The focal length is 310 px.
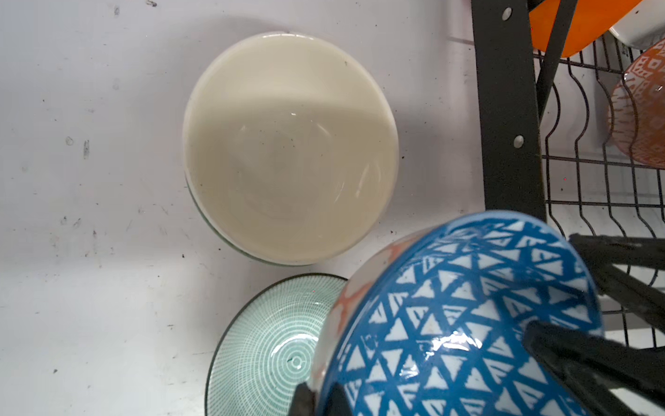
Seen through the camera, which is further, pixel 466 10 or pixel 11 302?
pixel 466 10

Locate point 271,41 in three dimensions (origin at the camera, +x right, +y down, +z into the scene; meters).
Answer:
(-0.032, -0.080, 0.164)

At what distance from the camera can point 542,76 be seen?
0.738ft

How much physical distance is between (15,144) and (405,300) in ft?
0.81

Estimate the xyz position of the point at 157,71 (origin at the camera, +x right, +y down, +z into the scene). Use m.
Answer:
(-0.125, -0.091, 0.220)

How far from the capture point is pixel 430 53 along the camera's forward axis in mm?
295

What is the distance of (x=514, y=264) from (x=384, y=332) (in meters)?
0.06

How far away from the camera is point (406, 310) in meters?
0.14

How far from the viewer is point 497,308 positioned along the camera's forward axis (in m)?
0.14

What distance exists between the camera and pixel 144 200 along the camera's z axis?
0.21 meters

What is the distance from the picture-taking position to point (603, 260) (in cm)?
13.2

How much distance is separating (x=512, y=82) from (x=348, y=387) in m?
0.23

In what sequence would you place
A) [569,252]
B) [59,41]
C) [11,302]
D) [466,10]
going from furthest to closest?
[466,10] > [59,41] > [11,302] > [569,252]

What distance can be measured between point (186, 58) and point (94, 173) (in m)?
0.10

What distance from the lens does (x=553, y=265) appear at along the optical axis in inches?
4.65

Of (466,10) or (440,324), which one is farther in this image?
(466,10)

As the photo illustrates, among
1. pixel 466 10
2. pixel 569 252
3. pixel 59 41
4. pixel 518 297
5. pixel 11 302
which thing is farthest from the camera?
pixel 466 10

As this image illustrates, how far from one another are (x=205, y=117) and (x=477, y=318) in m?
0.16

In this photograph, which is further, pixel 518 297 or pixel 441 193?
pixel 441 193

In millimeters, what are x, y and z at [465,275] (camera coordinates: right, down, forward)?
(57, 27, 139)

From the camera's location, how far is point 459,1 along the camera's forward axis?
31.4cm

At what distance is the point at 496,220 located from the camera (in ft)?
0.32

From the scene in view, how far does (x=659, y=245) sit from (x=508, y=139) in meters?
0.13
